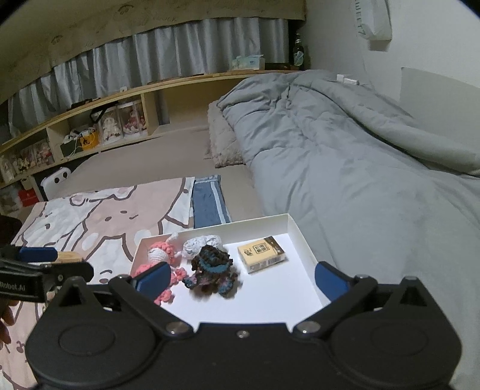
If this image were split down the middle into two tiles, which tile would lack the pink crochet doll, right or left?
right
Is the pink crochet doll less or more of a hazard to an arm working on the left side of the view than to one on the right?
more
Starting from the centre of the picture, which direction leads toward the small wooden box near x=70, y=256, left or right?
left
